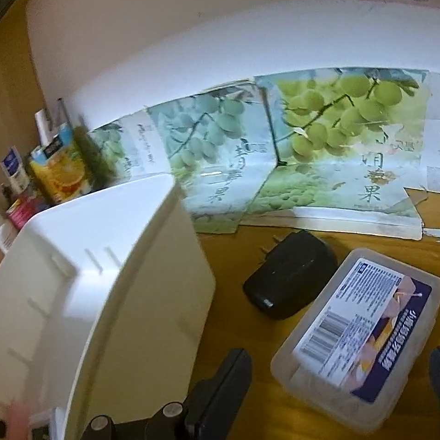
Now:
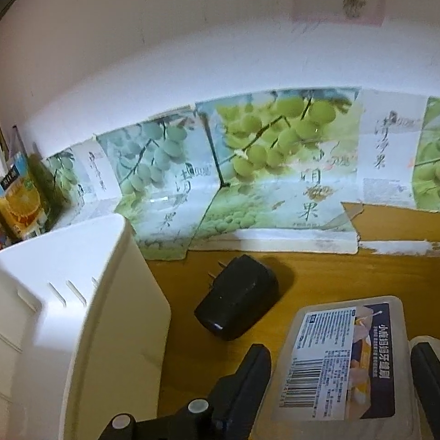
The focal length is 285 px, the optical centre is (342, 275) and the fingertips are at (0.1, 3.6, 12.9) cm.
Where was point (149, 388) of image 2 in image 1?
[183, 361]
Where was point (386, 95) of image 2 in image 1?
out of view
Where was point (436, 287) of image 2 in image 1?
out of view
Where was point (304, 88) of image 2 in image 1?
[369, 67]
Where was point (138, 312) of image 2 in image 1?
[180, 281]
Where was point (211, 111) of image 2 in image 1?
[271, 86]
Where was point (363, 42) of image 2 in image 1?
[430, 25]
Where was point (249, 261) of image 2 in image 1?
[308, 237]
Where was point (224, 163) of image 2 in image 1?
[282, 140]
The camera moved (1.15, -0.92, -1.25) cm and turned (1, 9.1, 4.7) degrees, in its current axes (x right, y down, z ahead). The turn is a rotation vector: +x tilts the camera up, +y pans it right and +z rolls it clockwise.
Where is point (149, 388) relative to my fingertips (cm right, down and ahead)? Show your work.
Same point in image 1: (183, 361)
Lens distortion: too large to triangulate
Depth ≈ 14.1 cm
Right of the camera ≈ -12.3 cm
Down from the camera ≈ 7.2 cm
Offset = (right, down, depth) - fingertips = (-12.3, 7.2, 14.1) - (0.1, 3.6, 12.9) = (-12.4, 3.6, 1.2) cm
Between the fingers? no
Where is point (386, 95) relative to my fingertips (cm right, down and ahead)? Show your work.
Same point in image 1: out of view, so can't triangulate
Depth ≈ 21.6 cm
Right of the camera ≈ 4.0 cm
Down from the camera ≈ -16.1 cm
Offset = (right, down, depth) - fingertips = (4.0, -16.1, 21.6) - (0.1, 3.6, 12.9) = (3.9, -19.7, 8.7) cm
Between the fingers? no
